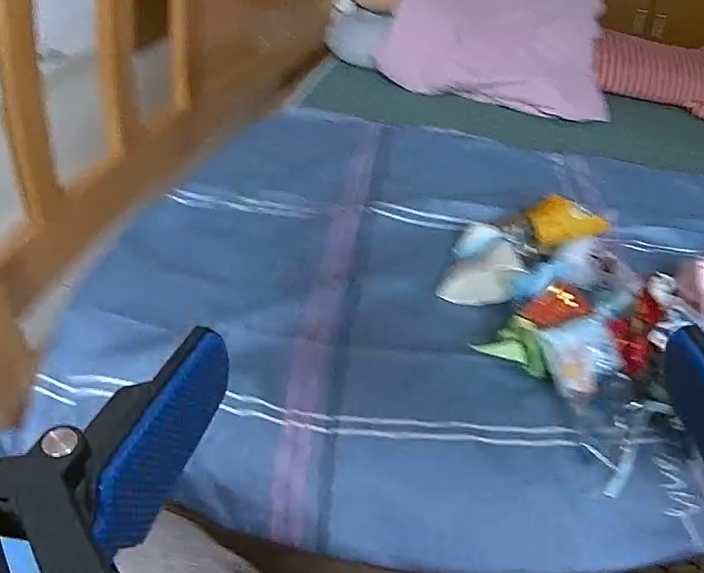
Where along the depth axis is point (619, 160), counting from the camera?
=> around 83.4 centimetres
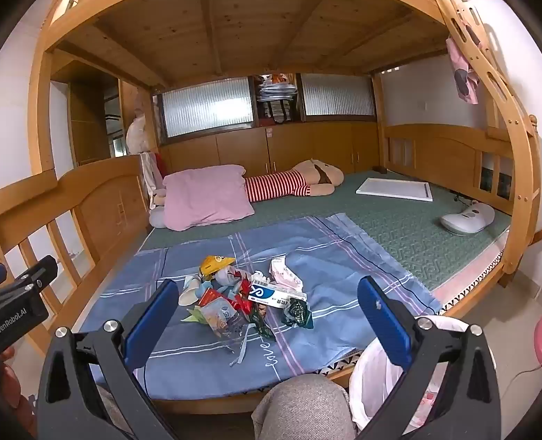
Where along the depth axis is point (265, 214), counting from the camera?
=> around 112.2 centimetres
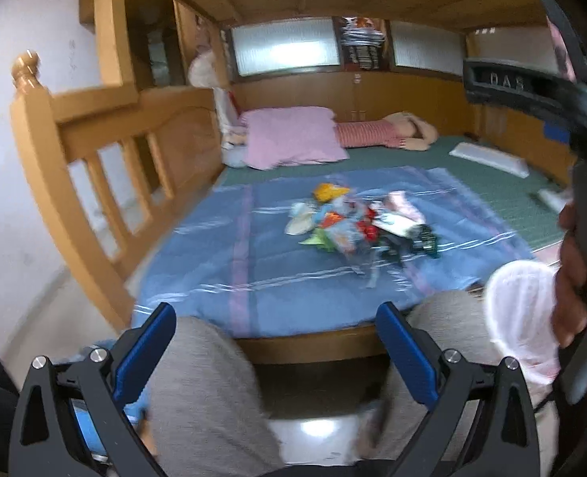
Where along the depth axis is point (245, 160), counting from the camera?
=> around 111.8 centimetres
